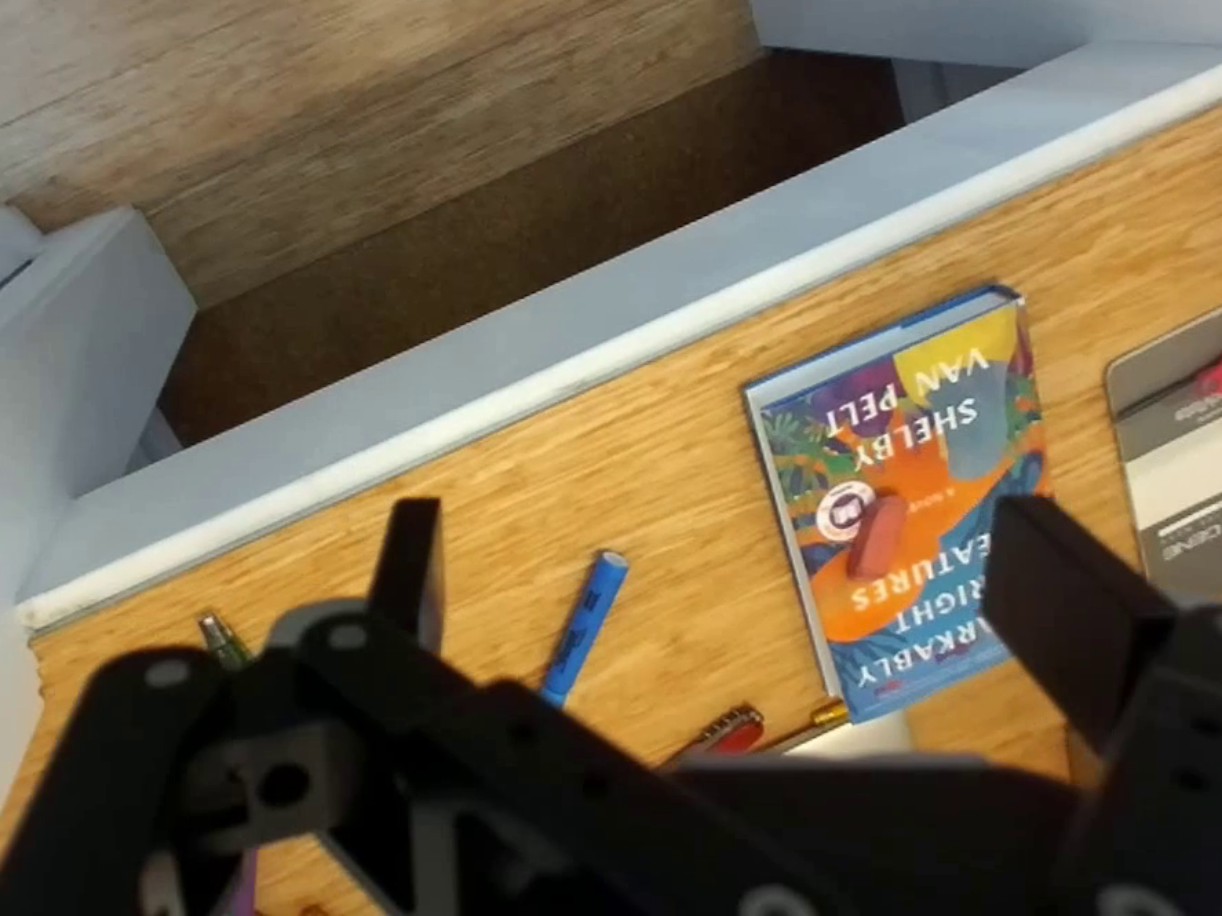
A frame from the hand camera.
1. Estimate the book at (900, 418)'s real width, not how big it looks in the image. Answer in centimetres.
Maybe 16 cm.
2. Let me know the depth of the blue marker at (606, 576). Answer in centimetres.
It's roughly 59 cm from the lens.
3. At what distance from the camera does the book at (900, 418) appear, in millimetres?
Close to 561 mm.
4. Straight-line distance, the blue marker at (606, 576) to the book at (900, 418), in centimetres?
About 19 cm.
